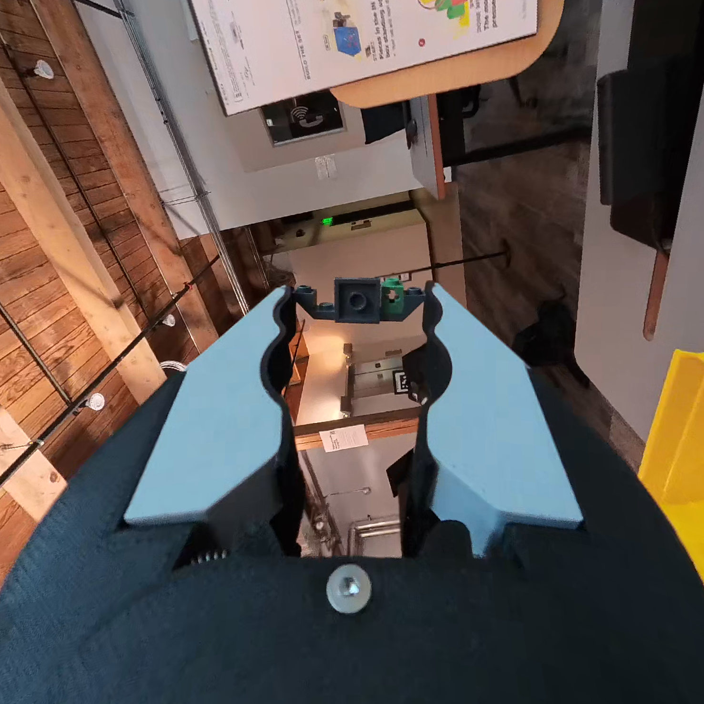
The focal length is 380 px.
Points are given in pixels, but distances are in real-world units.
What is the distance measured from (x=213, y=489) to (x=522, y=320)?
3.301m

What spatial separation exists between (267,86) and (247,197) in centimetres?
440.6

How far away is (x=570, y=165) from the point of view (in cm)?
184.5

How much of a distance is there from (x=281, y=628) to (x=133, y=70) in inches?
200.85

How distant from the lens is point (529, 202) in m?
2.429

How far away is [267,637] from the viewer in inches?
1.94

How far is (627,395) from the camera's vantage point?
1.808 feet

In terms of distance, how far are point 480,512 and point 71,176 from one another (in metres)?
4.181

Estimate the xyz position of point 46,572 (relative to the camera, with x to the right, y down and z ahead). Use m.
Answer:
(-0.044, 0.032, 0.060)

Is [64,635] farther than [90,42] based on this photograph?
No

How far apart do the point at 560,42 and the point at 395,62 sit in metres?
2.014

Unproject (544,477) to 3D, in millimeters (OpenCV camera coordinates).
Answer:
(34, 22, 69)

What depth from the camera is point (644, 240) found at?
0.439 meters

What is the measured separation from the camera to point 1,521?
7.780ft

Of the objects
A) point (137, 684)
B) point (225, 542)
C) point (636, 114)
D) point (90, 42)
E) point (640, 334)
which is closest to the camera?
point (137, 684)

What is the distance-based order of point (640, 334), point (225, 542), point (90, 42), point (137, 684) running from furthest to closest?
point (90, 42), point (640, 334), point (225, 542), point (137, 684)

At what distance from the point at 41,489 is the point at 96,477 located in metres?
3.026

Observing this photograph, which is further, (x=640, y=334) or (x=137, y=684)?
(x=640, y=334)

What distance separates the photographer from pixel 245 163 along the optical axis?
4.158m

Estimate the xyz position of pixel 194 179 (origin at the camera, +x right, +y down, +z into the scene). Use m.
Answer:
(-1.743, -1.950, 4.166)

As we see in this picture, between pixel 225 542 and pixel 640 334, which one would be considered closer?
pixel 225 542

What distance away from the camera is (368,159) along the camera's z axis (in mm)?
4148

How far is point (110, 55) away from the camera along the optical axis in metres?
3.604
